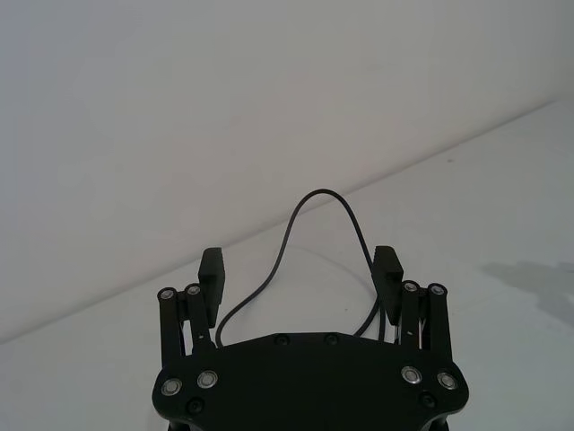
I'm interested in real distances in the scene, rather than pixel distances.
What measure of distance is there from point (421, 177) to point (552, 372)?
31.6 centimetres

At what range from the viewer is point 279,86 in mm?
414

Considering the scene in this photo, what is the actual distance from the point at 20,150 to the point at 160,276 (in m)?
0.186

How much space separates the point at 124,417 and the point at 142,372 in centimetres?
3.8

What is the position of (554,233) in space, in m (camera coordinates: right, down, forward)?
(0.289, 0.026, 0.380)

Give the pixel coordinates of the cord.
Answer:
(326, 191)

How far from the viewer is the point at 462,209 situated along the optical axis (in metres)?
0.438

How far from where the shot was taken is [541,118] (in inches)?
25.48

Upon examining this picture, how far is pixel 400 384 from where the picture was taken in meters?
0.098

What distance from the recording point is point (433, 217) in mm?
430

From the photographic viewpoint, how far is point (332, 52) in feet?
1.384

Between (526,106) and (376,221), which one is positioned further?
(526,106)

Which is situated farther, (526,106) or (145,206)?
(526,106)

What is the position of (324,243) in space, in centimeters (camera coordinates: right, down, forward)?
(4.1, 3.9, 41.0)

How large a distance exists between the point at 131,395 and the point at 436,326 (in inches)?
9.85

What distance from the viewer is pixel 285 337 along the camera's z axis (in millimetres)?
117

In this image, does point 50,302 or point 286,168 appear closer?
point 50,302

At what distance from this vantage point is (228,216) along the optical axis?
1.444 feet
